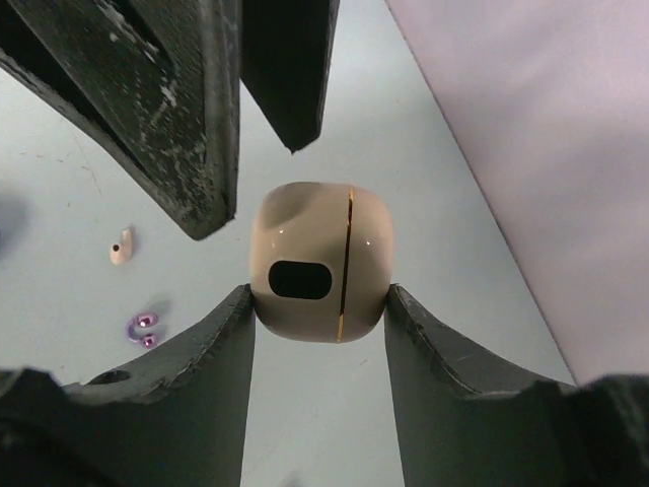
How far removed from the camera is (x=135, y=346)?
0.35 metres

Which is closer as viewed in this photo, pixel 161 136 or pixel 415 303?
pixel 161 136

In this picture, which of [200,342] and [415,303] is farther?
[415,303]

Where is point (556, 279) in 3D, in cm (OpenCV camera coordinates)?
(26.3, 4.1, 49.4)

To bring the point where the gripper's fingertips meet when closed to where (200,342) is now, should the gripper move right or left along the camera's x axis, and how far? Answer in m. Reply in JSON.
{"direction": "left", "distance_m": 0.026}

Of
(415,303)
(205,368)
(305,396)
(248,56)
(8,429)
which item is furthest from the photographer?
(305,396)

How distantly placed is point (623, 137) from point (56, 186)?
19.33 inches

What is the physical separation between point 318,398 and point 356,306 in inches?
11.22

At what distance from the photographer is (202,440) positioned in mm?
78

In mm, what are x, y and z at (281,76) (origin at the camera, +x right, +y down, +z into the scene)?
(-15, -57, 150)

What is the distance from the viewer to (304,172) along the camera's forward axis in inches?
17.61

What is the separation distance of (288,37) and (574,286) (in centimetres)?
45.6

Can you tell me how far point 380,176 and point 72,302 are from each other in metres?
0.32

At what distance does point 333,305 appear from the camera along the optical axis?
13.6 cm

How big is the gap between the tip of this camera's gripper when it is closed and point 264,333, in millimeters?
255

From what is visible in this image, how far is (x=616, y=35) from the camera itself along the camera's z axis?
364 mm

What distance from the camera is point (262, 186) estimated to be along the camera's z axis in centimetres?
42.5

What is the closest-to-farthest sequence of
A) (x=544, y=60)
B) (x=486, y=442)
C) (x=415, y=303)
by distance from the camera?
(x=486, y=442)
(x=415, y=303)
(x=544, y=60)

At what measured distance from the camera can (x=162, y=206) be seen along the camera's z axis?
3.91 inches

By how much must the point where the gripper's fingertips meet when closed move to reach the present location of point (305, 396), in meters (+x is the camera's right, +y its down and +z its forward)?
(-0.016, 0.119, 0.241)

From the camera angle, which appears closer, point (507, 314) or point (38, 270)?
point (38, 270)

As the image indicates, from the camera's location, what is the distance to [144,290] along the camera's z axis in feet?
1.19

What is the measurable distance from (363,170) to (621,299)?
295 mm

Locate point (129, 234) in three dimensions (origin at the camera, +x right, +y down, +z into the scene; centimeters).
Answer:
(-16.5, -0.7, 36.7)

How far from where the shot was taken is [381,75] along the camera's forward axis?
51.9 cm

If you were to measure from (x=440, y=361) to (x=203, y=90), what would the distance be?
6.9 centimetres

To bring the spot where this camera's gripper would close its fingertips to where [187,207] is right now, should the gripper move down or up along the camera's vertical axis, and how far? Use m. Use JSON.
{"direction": "up", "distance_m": 0.026}
